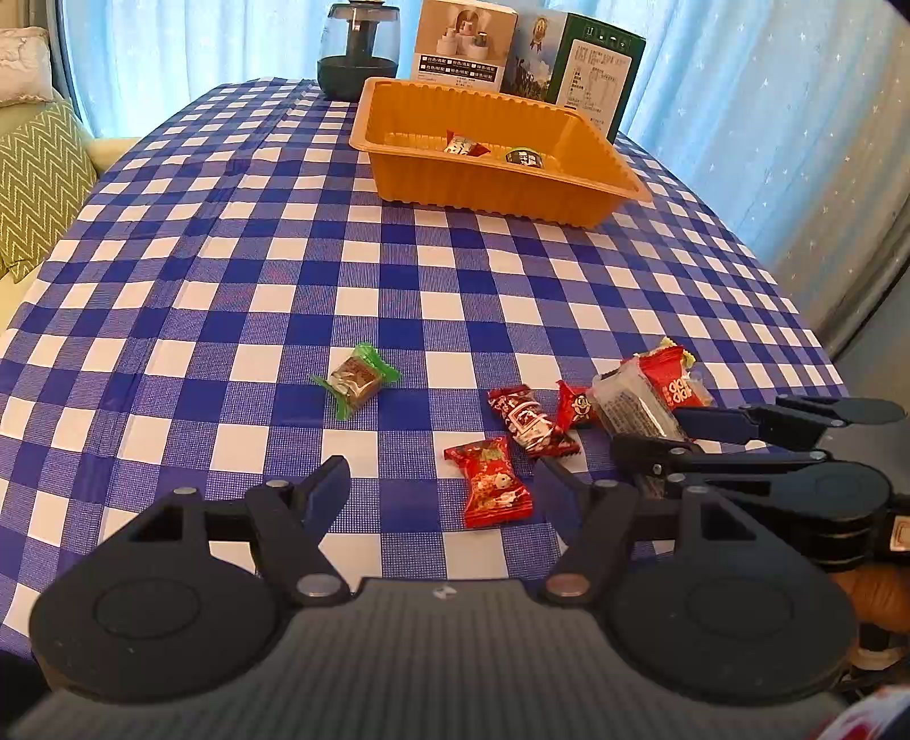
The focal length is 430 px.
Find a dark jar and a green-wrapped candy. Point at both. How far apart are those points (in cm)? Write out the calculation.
Dark jar: pixel (358, 48), depth ≈ 50.7 cm
Green-wrapped candy: pixel (356, 381), depth ≈ 21.6 cm
Difference across the image ≈ 49.1 cm
Depth difference = 50.7 - 21.6 = 29.1 cm
Total distance = √(difference across the image² + depth difference²) = √(49.1² + 29.1²) = 57.1 cm
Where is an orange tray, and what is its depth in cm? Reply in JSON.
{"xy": [495, 188], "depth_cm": 34.3}
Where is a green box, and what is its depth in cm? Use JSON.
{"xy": [591, 73], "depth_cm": 44.6}
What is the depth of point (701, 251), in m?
0.428
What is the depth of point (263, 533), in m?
0.072
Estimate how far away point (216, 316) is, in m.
0.243
